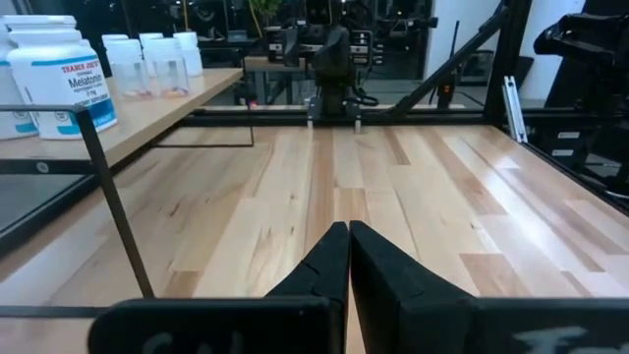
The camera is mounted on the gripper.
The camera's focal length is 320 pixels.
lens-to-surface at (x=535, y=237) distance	36 centimeters
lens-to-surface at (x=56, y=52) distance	22 centimeters
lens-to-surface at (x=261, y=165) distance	55 centimeters
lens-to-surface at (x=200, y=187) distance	49 centimeters
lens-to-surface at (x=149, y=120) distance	29 centimeters
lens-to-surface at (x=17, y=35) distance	22 centimeters
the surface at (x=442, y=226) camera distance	39 centimeters
